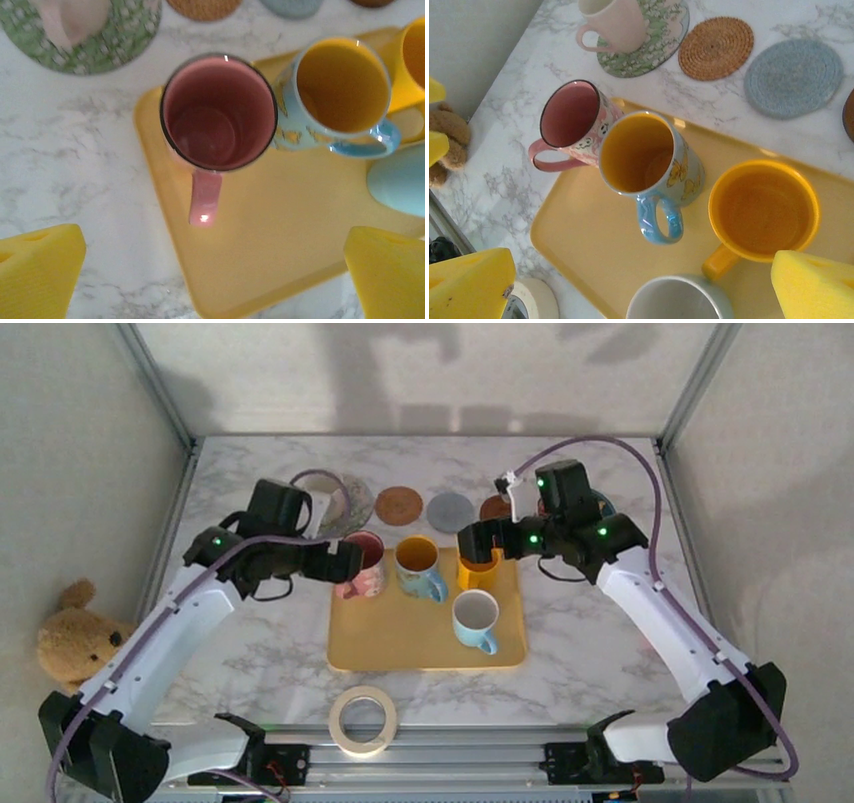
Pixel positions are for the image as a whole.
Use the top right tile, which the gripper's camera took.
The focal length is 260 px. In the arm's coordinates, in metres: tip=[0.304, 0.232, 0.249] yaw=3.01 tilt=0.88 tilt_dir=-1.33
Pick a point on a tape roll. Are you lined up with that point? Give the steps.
Tape roll: pixel (536, 298)
Going straight down, the gripper lands at: (716, 263)
Offset right in the picture ≈ -0.250 m
Offset up in the picture ≈ -0.046 m
Picture right, in the arm's axes = (cos(yaw), sin(yaw)) = (cos(3.01), sin(3.01)) = (-0.991, 0.131)
Picture up, in the arm's axes = (-sin(yaw), cos(yaw)) = (-0.131, -0.991)
Move = offset right × picture right + offset up × picture up = -0.250 × (-0.991, 0.131) + (-0.046) × (-0.131, -0.991) = (0.254, 0.013) m
New position = tip + move = (0.304, 0.232) + (0.254, 0.013) = (0.558, 0.245) m
Length of the move = √(0.254² + 0.013²) = 0.254 m
Lined up (within 0.02 m)? 0.254 ≥ 0.02, so no
